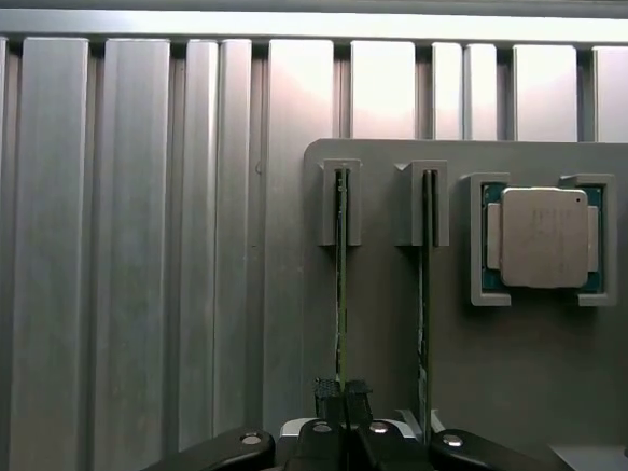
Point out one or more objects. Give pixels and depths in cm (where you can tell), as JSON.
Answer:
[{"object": "processor chip", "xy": [543, 237], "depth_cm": 17.9}, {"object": "grey holder", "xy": [515, 369], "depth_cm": 19.2}, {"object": "ram", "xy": [340, 292]}]

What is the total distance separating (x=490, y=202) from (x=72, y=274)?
19.5cm

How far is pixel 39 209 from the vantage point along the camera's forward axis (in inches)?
7.97

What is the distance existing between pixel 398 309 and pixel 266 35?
14.6 cm

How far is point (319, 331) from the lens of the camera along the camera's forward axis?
0.196m

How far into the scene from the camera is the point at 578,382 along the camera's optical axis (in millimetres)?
192

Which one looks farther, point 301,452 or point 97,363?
point 97,363

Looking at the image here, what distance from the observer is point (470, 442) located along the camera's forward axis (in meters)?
0.091

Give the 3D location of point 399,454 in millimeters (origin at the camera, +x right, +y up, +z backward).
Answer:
(17, -45, -86)

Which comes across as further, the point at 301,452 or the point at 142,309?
the point at 142,309

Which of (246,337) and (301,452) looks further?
(246,337)

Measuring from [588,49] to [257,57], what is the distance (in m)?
0.165

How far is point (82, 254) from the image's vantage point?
0.202 meters

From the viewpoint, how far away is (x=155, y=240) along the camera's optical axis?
202mm

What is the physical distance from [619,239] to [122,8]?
0.263 m

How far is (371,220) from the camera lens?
195 millimetres

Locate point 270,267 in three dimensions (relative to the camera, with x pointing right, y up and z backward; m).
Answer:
(-0.020, -0.015, -0.200)

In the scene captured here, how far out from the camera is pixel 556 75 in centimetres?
20.4
